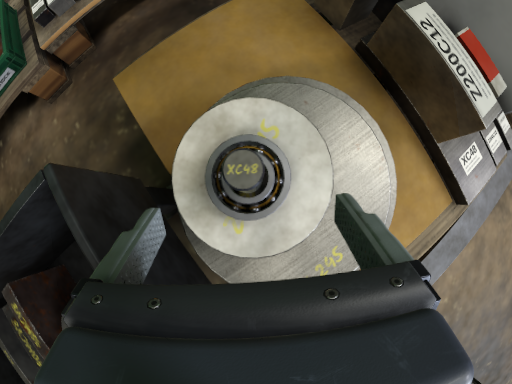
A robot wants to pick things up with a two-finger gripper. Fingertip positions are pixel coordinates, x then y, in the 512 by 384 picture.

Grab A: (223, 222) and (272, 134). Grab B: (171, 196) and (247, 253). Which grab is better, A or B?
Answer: A

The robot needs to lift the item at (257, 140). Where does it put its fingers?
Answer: [[198, 190], [298, 166]]

